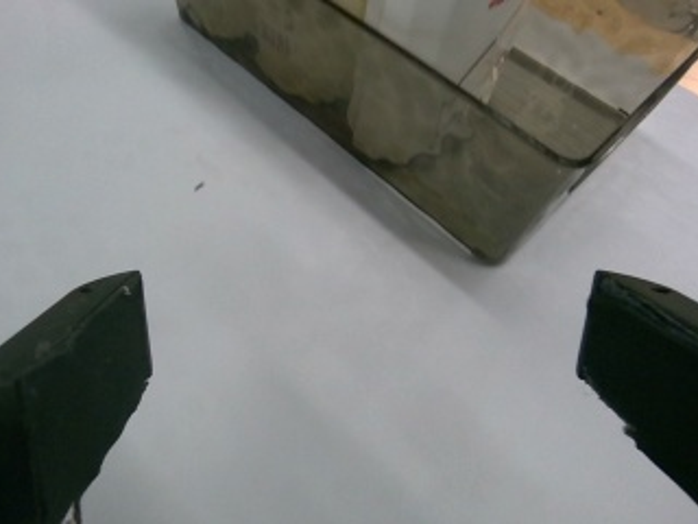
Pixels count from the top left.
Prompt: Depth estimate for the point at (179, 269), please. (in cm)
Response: Estimated at 21.6 centimetres.

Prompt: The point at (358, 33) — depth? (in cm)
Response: Close to 19.5 centimetres.

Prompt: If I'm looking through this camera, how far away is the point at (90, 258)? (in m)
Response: I'd say 0.213 metres.

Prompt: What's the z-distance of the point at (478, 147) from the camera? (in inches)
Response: 7.4 inches or so.

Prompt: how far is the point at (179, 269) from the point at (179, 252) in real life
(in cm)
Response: That's roughly 0.9 centimetres.

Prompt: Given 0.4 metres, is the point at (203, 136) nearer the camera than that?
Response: Yes

